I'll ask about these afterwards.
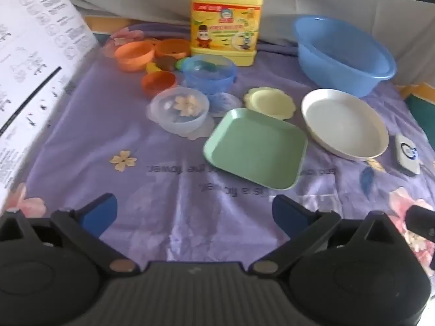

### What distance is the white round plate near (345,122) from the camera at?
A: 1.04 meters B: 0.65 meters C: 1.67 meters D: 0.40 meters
D

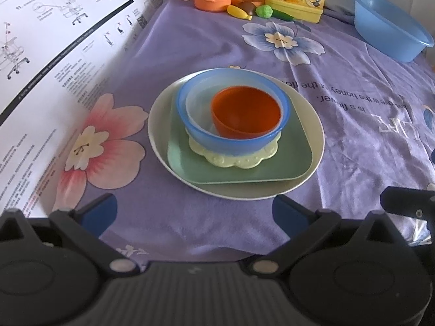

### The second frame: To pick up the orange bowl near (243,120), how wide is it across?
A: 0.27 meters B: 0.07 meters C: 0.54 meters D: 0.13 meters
B

